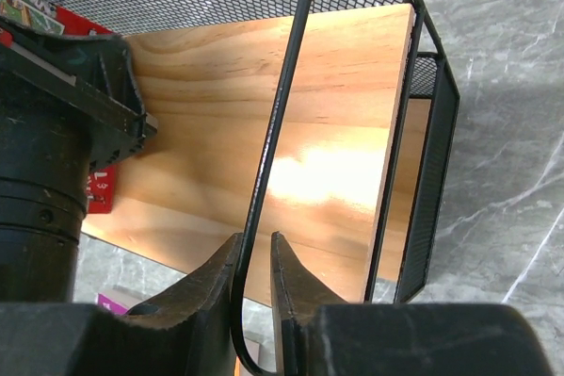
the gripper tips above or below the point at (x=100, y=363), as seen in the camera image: above
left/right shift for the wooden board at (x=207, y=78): 3.3 cm to the left
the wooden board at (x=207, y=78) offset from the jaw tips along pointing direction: 11.4 cm
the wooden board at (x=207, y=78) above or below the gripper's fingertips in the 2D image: above
